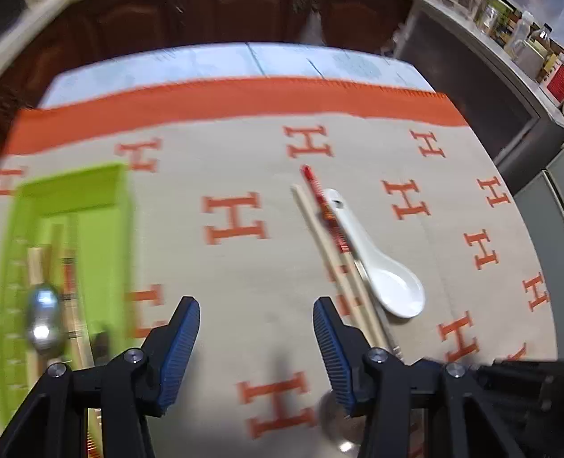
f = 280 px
Query: Which one is deeper in the image, the green utensil tray located at column 103, row 233 or the metal spoon located at column 43, row 322? Answer in JSON.
Result: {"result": "green utensil tray"}
Query: Of the point at column 300, row 389 and the point at column 194, row 8, which one is farther from the camera? Answer in JSON.
Result: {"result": "point at column 194, row 8"}
Query: Estimate, in the real 3D scene, the distance from the point at column 300, row 389 to the metal spoon located at column 43, row 322. Use cm. Answer in JSON.
Result: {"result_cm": 19.7}
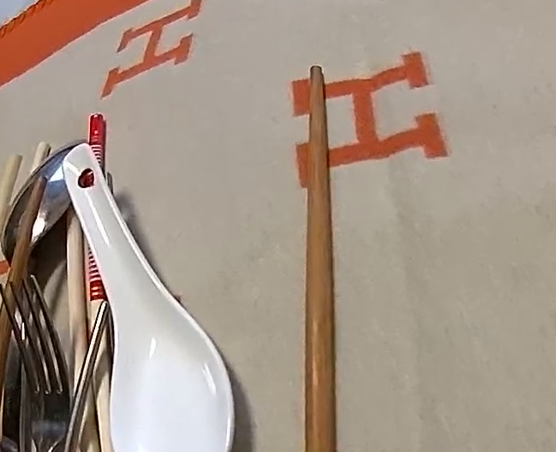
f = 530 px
Query: Which one is deeper in the image, the slim dark wooden chopstick located at column 317, row 264 or the point at column 365, row 66? Answer in JSON.
Result: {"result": "point at column 365, row 66"}
Query: Of the point at column 356, row 42 and the glossy white ceramic spoon located at column 161, row 376, which one is farther from the camera? Answer in JSON.
Result: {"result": "point at column 356, row 42"}
Query: Estimate, in the real 3D scene, the distance from the point at column 356, row 42 to the glossy white ceramic spoon located at column 161, row 376. Use cm. Answer in JSON.
Result: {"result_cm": 13.0}
